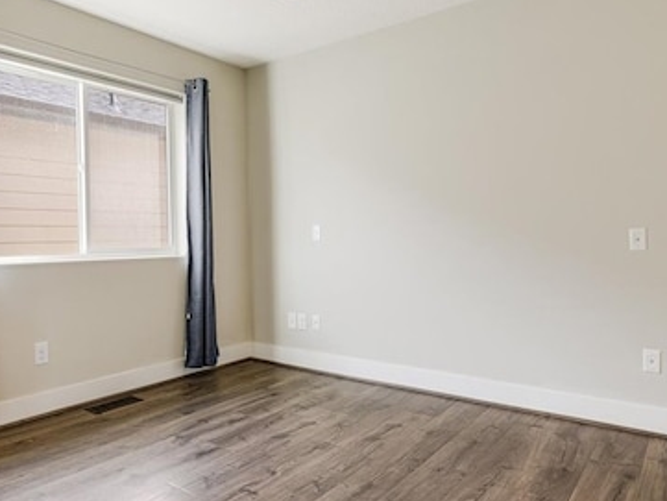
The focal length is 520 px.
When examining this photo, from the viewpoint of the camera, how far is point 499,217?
3.34 meters

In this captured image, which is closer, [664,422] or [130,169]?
[664,422]

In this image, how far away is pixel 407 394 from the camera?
3552 millimetres

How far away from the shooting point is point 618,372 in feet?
9.98

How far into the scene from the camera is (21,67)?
2861mm

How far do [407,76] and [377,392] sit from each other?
217 cm

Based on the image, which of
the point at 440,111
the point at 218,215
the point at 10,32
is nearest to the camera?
the point at 10,32

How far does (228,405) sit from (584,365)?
208 cm

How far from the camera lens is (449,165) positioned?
3501 mm

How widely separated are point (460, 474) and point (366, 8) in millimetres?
2746

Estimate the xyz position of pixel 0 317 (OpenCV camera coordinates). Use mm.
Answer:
(-1897, 377, 2749)

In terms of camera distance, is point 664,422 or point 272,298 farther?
point 272,298

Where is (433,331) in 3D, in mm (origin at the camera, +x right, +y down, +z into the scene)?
(640, 535, 3605)

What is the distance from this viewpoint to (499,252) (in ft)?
11.0

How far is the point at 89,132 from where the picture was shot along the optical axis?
3.27 metres

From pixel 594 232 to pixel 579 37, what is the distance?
1.09 m

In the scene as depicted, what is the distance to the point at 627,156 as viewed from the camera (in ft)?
9.76

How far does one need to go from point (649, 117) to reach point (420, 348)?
6.17 ft

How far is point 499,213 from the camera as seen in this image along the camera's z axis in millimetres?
3342

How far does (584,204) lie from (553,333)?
0.76 m

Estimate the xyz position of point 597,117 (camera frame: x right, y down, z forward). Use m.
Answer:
(1.43, -0.74, 3.04)

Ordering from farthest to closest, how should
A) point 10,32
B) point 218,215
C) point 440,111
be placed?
point 218,215
point 440,111
point 10,32
